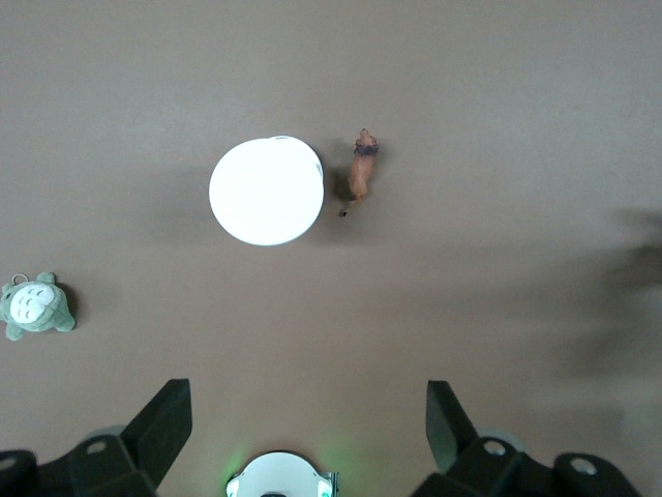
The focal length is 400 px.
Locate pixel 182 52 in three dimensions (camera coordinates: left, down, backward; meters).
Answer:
(0.222, -0.294, -0.583)

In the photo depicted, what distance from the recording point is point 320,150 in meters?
0.617

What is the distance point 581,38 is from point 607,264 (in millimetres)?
357

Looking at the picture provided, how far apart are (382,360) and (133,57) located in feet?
2.001

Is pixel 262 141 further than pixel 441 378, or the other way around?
pixel 441 378

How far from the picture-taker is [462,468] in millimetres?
96

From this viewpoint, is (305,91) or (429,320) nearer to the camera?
(305,91)

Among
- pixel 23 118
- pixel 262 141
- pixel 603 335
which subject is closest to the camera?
pixel 262 141

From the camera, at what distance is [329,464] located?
721mm

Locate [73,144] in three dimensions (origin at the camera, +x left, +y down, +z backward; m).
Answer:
(0.395, -0.164, -0.603)

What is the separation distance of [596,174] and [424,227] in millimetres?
287

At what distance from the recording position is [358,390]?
69.3 cm

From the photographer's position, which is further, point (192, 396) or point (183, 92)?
point (192, 396)

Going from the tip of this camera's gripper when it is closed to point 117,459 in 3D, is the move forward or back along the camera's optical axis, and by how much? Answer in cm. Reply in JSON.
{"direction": "back", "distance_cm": 6.5}

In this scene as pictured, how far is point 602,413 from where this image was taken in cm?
71.1

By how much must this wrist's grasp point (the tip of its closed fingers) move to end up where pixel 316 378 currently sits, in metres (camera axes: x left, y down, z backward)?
(0.021, 0.153, -0.523)

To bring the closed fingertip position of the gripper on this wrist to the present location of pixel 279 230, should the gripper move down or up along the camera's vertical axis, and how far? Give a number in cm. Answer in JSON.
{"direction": "up", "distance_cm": 8.5}

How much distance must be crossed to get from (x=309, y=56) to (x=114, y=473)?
604mm

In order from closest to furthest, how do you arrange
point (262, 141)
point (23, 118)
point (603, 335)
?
point (262, 141) → point (23, 118) → point (603, 335)

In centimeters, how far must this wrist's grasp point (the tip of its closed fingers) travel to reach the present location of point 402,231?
50.3

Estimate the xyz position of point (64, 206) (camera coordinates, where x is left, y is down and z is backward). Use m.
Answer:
(0.421, -0.072, -0.621)

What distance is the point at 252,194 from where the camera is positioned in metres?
0.406

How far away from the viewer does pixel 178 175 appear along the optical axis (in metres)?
0.617

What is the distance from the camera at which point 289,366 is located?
2.238 ft

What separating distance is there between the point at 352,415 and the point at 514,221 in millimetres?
429

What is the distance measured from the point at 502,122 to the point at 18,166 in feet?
2.445

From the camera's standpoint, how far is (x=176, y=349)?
672 millimetres
